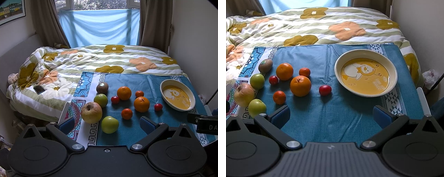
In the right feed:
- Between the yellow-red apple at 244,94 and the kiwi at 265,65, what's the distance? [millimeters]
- That's roughly 145 mm.
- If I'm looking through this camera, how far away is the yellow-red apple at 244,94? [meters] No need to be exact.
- About 0.31 m from the camera.
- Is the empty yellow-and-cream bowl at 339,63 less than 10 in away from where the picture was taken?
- no
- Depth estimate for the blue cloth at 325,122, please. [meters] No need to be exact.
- It's roughly 0.33 m from the lens.
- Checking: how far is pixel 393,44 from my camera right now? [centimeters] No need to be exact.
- It's roughly 53 cm from the lens.
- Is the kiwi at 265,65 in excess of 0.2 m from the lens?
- yes
